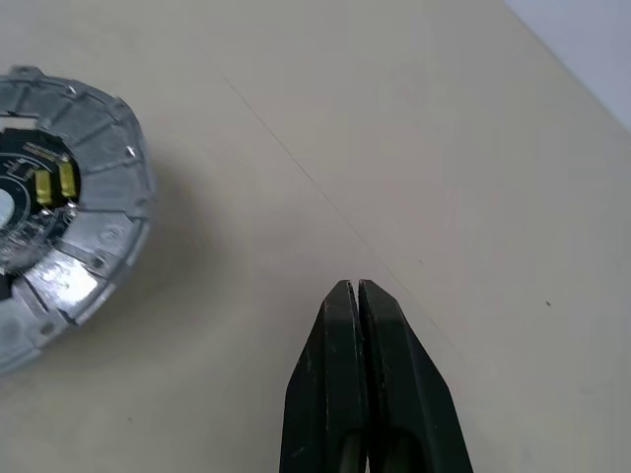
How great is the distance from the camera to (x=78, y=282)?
0.102 m

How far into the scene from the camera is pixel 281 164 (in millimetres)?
185

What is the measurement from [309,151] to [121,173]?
0.099m

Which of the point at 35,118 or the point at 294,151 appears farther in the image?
the point at 294,151

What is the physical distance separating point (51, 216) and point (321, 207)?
0.354 ft

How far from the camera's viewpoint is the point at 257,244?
159mm

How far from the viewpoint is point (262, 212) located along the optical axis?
169 millimetres

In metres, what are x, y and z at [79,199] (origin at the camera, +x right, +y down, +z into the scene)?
(-0.067, -0.010, 0.111)

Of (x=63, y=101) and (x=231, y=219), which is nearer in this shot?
(x=63, y=101)

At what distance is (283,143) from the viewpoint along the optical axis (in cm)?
19.0

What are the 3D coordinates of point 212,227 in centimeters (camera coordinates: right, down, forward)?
(-3.9, -0.3, 15.4)

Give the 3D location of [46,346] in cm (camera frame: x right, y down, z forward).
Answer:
(-6.7, 2.8, 9.7)

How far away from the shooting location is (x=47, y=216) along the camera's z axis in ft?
0.357

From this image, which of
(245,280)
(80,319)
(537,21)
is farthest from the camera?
(537,21)

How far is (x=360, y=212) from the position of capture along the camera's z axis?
187 mm

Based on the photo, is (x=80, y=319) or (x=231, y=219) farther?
(x=231, y=219)

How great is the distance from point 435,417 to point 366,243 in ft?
0.403

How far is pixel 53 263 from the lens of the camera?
0.342 ft

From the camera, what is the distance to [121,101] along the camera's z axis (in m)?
0.121

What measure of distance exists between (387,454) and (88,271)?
8.7cm

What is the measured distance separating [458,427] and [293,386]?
2.8 centimetres

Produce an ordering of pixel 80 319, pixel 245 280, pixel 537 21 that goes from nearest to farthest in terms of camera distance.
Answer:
pixel 80 319, pixel 245 280, pixel 537 21

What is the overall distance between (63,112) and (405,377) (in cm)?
12.3
